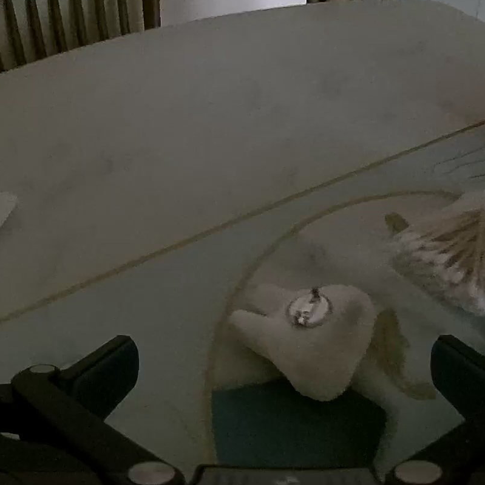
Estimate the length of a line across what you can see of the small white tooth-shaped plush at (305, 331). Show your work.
Physical size ≈ 4.3 cm
Edge pixels: (275, 367), (344, 285)
Size in the image = √((344 - 275)² + (367 - 285)²) = 107 px
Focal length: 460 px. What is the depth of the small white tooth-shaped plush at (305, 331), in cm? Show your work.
Distance from the camera = focal length · physical size / size in the image = 460 · 4.3 / 107 = 18.5 cm
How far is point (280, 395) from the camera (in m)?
0.177
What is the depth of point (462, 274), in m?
0.202
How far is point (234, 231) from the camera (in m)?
0.240
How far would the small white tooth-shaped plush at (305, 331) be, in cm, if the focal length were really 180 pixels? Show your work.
Distance from the camera = focal length · physical size / size in the image = 180 · 4.3 / 107 = 7.2 cm
